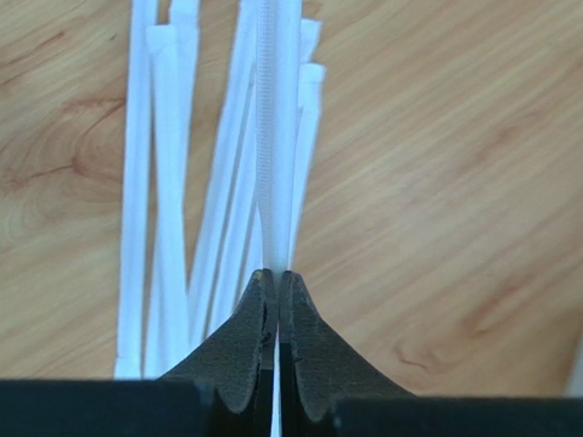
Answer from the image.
(1) Kindly provide the distance between pixel (74,10) and pixel (402,80). Report lengths in millimetres.
Solution: 170 millimetres
(2) So how far away from us is pixel (320,246) in this picture, in millimetres?
Solution: 283 millimetres
(3) Judge whether pixel (402,80) lies more than 220 millimetres away from the camera.
Solution: Yes
(4) So is pixel (295,353) further from the camera than 200 millimetres, would you say?
Solution: No
(5) What's the length of the vector from pixel (295,353) to pixel (32,286), in millimetres?
Solution: 221 millimetres
